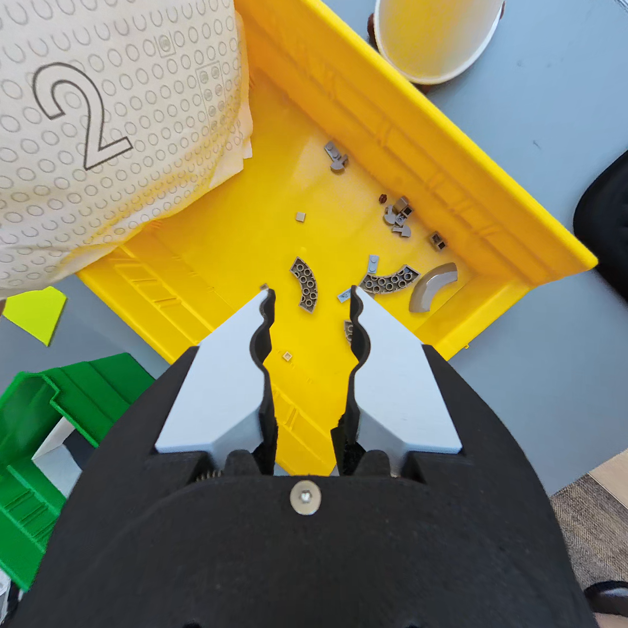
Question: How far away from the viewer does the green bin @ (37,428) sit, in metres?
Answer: 0.300 metres.

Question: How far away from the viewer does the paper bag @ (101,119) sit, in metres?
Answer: 0.131 metres.

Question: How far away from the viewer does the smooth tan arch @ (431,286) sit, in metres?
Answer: 0.231 metres.

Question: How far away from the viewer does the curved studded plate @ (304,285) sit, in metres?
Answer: 0.252 metres.

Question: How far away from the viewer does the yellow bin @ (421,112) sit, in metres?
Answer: 0.134 metres.

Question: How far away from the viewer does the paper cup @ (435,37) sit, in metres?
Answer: 0.170 metres.

